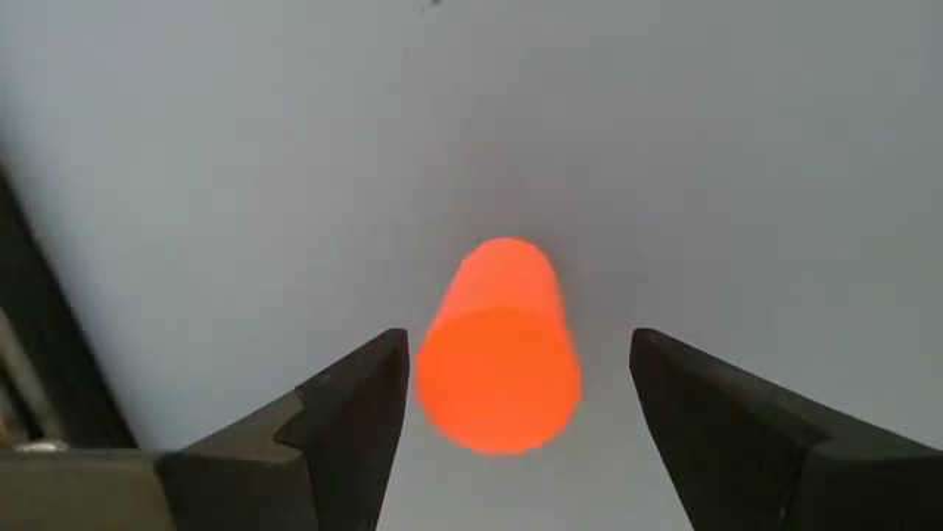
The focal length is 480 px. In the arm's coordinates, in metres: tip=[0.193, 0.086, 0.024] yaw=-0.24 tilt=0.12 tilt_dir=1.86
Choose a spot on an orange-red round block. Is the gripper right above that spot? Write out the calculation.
Orange-red round block: at (500, 362)
Where the gripper would land: (519, 352)
Error right in the image ≈ -0.004 m
Error up in the image ≈ 0.011 m (as if seen from straight overhead; perspective puts the point's pixel below the landing spot)
Image right, in the arm's axes = (cos(yaw), sin(yaw)) = (cos(-0.24), sin(-0.24)) = (0.971, -0.238)
Image up, in the arm's axes = (-sin(yaw), cos(yaw)) = (0.238, 0.971)
Move = error right · image right + error up · image up = -0.004 · (0.971, -0.238) + 0.011 · (0.238, 0.971) = (-0.001, 0.012) m
Target = tip + move = (0.193, 0.086) + (-0.001, 0.012) = (0.192, 0.098) m
Length of the move = √((-0.001)² + 0.012²) = 0.012 m
Lined up (within 0.02 m)? 0.012 < 0.02, so yes
